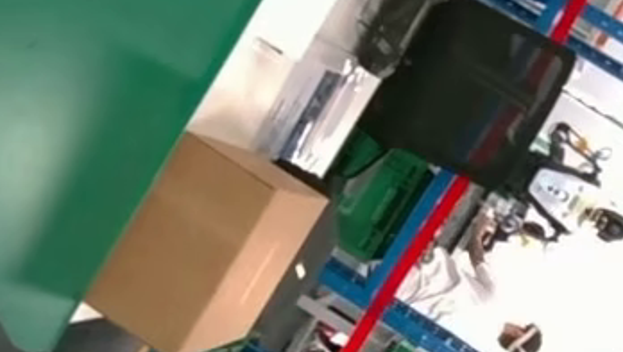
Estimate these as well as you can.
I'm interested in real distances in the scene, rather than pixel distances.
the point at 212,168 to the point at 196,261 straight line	9.5 centimeters
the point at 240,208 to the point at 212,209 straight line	2.9 centimeters
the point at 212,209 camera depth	80.6 centimeters
